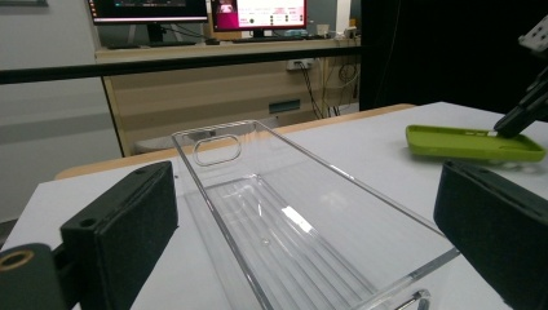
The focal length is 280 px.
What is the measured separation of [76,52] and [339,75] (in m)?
1.393

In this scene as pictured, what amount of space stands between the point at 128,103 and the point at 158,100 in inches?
5.32

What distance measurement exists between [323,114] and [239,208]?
5.352 feet

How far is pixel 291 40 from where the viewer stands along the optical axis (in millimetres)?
1733

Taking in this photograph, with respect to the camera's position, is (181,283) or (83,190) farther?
(83,190)

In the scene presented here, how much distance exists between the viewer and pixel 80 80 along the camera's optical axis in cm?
118.2

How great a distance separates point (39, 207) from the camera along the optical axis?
1.043ft

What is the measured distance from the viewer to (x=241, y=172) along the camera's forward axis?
14.19 inches

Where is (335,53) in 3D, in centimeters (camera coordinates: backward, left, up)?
(-136.6, -29.5, 49.3)

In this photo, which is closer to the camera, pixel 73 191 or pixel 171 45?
pixel 73 191

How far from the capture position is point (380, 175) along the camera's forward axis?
14.20 inches

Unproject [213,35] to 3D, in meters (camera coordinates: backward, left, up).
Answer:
(-1.789, 0.390, 0.762)

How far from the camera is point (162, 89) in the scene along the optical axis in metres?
1.374

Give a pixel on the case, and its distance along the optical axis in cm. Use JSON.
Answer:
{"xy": [464, 142], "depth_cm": 38.8}

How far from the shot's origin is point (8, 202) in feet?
4.012

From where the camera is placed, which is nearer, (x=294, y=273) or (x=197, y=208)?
(x=294, y=273)

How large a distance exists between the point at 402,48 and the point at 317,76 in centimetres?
49.3

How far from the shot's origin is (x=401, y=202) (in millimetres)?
306

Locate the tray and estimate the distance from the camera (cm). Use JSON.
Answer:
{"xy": [217, 146], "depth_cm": 34.5}
